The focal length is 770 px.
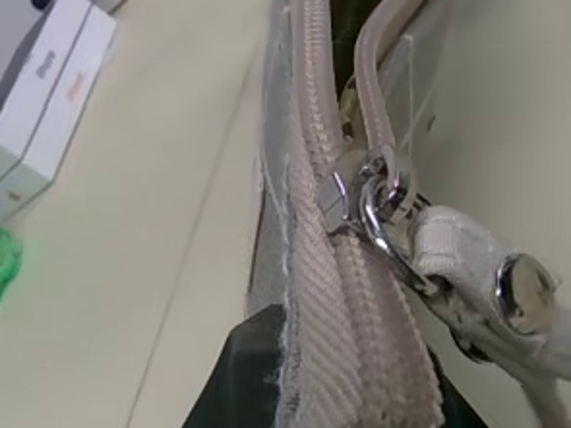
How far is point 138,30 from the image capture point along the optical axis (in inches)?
23.04

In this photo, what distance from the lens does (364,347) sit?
0.204ft

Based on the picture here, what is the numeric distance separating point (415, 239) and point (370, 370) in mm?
13

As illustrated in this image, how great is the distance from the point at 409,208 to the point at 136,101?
17.46 inches

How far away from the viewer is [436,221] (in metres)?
0.07

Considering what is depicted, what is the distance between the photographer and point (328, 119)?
8.7 centimetres

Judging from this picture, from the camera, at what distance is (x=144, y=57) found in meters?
0.53

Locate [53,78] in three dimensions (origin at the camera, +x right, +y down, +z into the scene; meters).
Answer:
(-0.177, -0.103, 0.580)

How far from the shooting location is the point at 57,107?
57.1 cm

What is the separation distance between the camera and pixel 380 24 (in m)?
0.11

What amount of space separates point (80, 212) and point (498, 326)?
0.43 metres

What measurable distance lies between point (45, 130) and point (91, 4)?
0.14 m

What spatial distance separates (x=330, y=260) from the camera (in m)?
0.07

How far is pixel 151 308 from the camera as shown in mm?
317

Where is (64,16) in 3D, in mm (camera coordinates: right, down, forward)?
(-177, -157, 612)

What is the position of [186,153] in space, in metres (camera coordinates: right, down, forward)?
(-0.050, -0.029, 0.381)

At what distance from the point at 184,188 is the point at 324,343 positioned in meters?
0.30

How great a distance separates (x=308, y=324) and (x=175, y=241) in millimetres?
275
